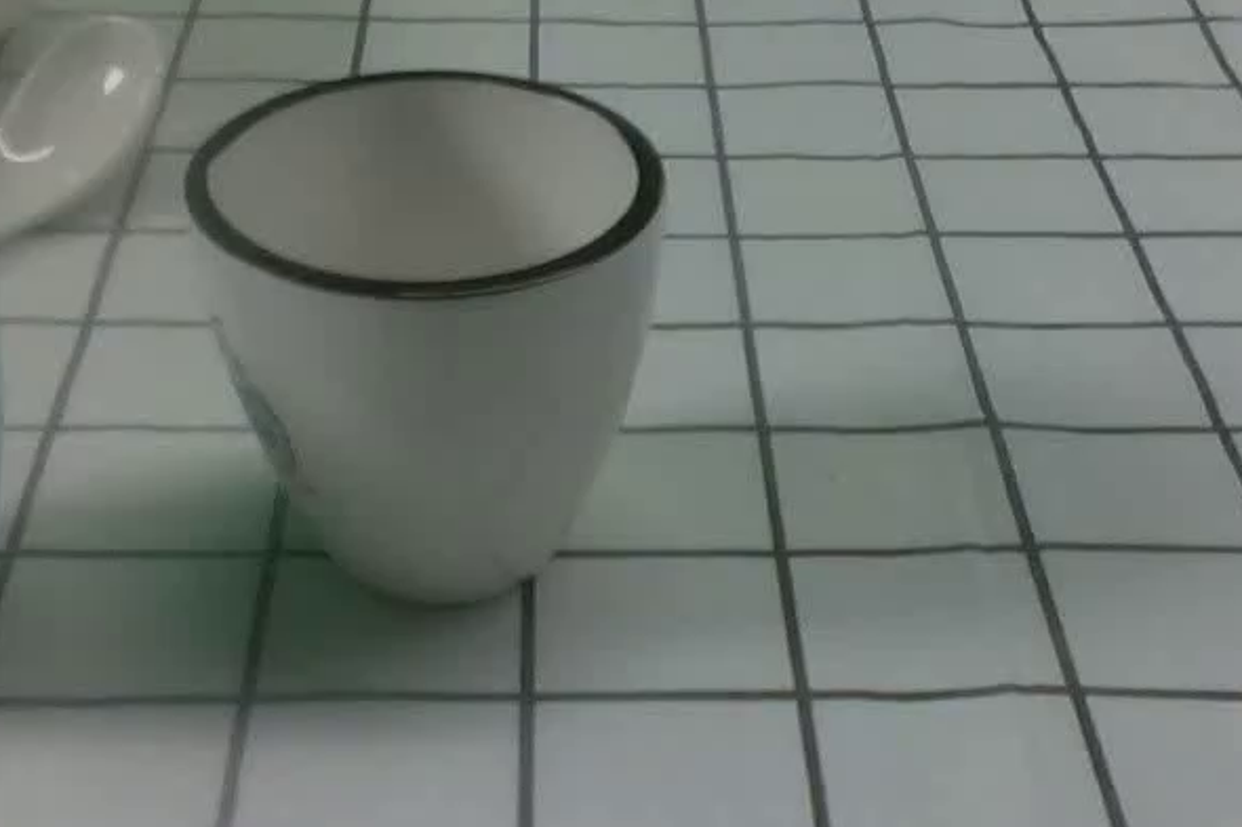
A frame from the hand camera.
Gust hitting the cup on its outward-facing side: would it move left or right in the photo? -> right
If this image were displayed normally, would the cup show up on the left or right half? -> left
